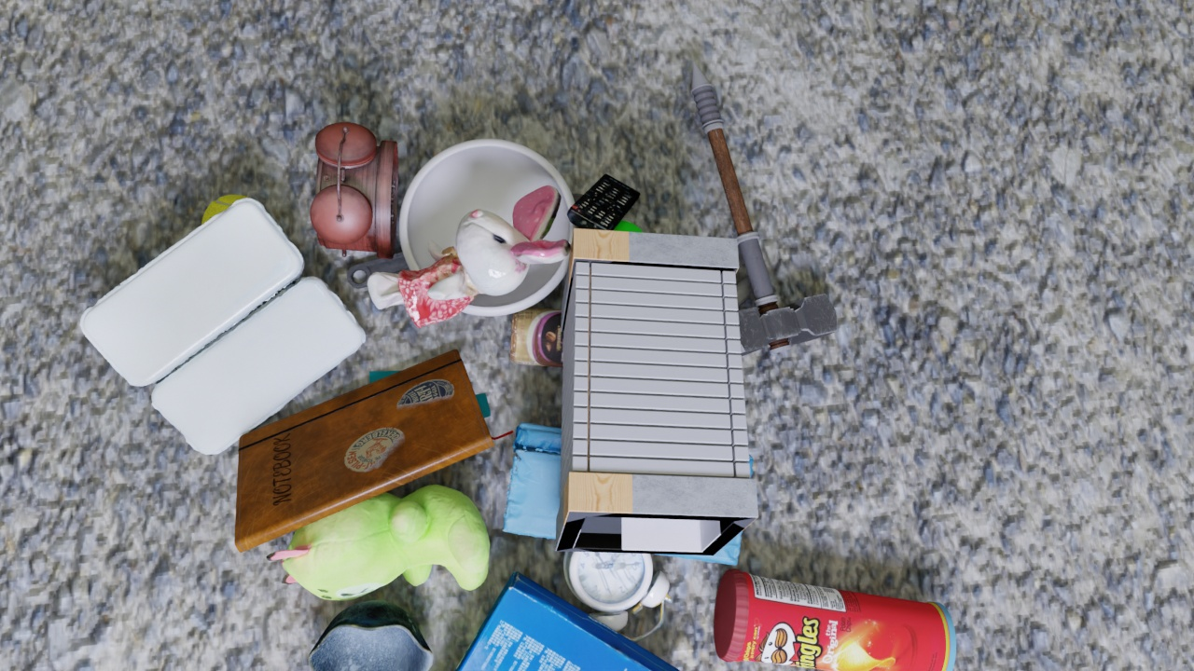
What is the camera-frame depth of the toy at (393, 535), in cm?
79.7
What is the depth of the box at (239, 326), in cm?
83.8
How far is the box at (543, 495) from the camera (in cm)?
84.1
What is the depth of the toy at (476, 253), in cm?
78.5
